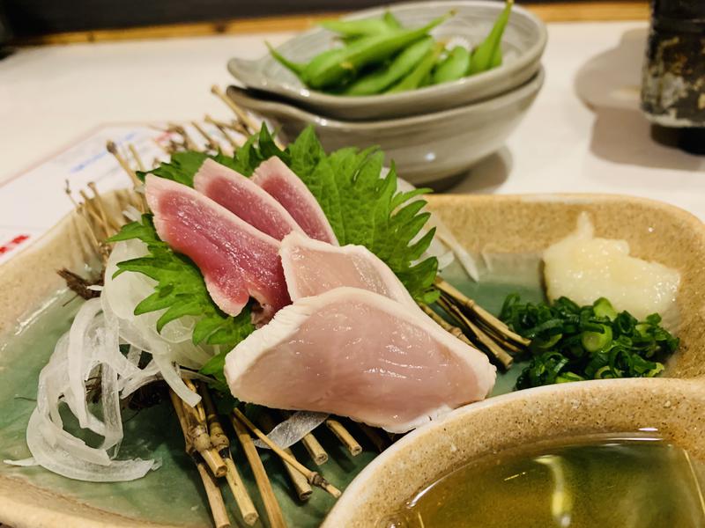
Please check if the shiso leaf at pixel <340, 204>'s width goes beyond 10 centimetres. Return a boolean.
false
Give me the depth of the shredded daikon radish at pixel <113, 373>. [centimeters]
23.3 centimetres
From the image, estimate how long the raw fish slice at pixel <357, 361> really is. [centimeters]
6.3 centimetres
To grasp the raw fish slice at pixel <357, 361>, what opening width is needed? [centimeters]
3.1 centimetres
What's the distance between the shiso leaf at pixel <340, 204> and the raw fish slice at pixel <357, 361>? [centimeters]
5.6 centimetres
